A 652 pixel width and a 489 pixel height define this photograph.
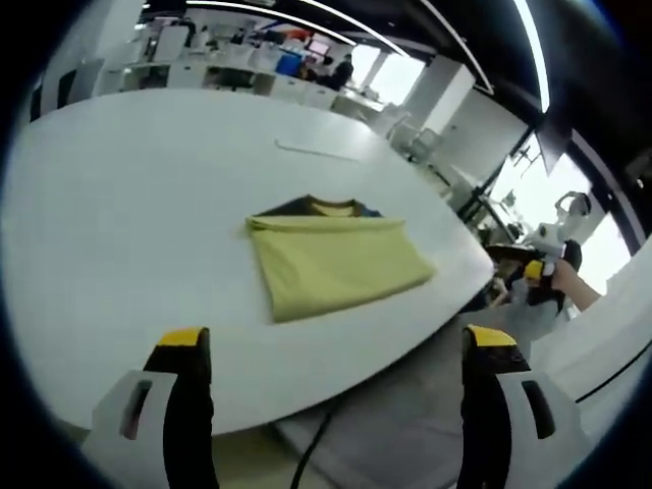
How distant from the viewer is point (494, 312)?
0.338 metres

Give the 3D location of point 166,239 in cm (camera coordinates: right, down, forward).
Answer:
(-24.0, 0.1, 24.0)

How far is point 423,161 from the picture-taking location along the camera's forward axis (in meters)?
3.395

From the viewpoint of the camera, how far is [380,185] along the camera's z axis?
665 mm

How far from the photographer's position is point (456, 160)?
4.301m

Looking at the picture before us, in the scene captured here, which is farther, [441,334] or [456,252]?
[456,252]

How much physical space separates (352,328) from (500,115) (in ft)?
18.099

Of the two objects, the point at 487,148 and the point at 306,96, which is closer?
the point at 306,96

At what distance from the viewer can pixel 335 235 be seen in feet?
1.293

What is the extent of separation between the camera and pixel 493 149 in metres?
3.523

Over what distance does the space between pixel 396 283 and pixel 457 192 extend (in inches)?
88.25

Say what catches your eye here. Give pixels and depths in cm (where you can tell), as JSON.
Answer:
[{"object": "folded yellow garment", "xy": [331, 260], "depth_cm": 34.8}, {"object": "white table", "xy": [122, 204]}]

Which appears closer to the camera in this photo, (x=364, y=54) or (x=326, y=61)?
(x=326, y=61)

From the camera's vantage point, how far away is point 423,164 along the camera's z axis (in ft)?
11.365

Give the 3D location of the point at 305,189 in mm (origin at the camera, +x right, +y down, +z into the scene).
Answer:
(-65, -108, 463)

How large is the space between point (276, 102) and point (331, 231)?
0.864m

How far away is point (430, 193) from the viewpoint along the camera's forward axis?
87.3 centimetres

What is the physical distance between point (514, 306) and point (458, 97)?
4890 millimetres
